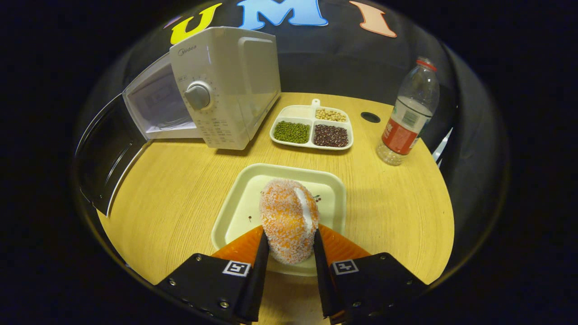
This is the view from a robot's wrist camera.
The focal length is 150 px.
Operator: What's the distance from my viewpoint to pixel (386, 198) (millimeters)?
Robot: 180
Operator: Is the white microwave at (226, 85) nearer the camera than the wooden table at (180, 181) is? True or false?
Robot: True.
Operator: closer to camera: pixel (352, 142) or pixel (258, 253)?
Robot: pixel (258, 253)
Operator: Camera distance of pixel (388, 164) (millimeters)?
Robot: 221
